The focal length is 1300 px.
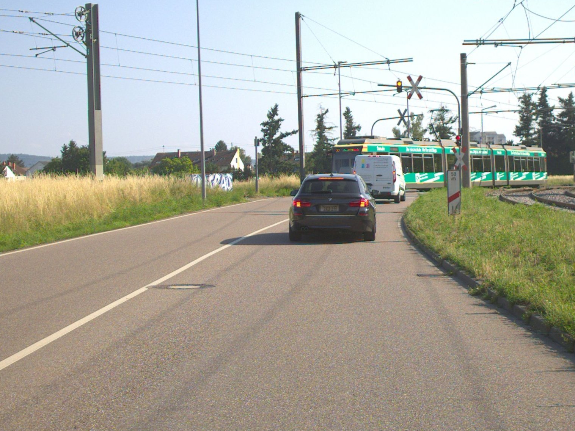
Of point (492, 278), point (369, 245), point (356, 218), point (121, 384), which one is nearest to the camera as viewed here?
point (121, 384)

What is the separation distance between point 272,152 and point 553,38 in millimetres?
26653

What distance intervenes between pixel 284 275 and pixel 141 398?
9989 millimetres

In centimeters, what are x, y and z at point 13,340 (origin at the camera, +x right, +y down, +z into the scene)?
(-247, 112, 1177)

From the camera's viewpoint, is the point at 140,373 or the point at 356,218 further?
the point at 356,218

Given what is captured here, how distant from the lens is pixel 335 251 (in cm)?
2369

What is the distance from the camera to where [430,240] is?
2584 centimetres

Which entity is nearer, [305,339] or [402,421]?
[402,421]

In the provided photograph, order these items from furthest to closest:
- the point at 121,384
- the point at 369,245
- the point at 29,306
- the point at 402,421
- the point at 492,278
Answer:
the point at 369,245
the point at 492,278
the point at 29,306
the point at 121,384
the point at 402,421

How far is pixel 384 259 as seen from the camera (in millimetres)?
21667

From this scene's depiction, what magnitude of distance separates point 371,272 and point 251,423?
11.4 metres

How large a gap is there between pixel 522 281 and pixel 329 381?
5614 mm

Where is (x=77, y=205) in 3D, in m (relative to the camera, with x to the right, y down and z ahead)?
(-5.88, -0.28, 36.62)

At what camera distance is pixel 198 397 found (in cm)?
882

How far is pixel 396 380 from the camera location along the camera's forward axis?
9.41 meters

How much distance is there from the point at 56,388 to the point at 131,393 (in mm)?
622

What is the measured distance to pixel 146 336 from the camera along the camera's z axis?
1202 cm

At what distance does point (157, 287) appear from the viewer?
55.9 feet

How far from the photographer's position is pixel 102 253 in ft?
77.4

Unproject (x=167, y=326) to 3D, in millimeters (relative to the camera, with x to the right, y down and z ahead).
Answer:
(-1168, 1077, 12688)

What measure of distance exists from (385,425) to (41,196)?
29208 mm

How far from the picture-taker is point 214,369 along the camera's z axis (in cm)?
1001

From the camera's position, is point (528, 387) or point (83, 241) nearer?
point (528, 387)
